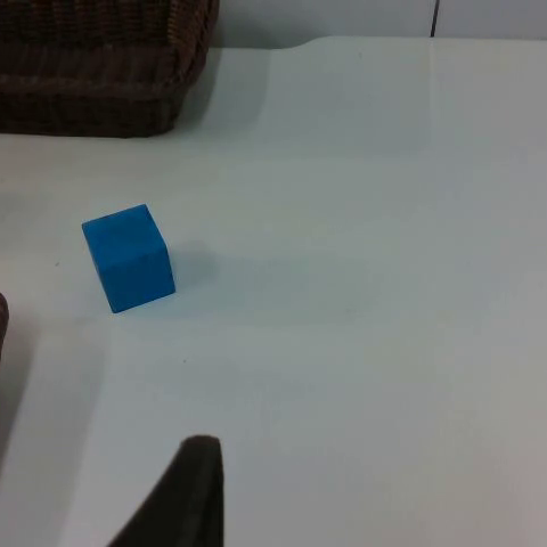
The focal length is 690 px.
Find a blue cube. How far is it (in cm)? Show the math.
Pixel: (129, 250)
Endpoints: (115, 213), (146, 302)
Size in the image = sqrt((146 - 115)^2 + (302 - 213)^2) = 94 px
True size ≈ 6.8 cm
Distance = focal length * true size / size in the image = 690 * 6.8 / 94 = 49.9 cm
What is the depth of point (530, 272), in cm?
51.2
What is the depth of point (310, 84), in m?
0.681
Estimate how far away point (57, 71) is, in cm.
69.2
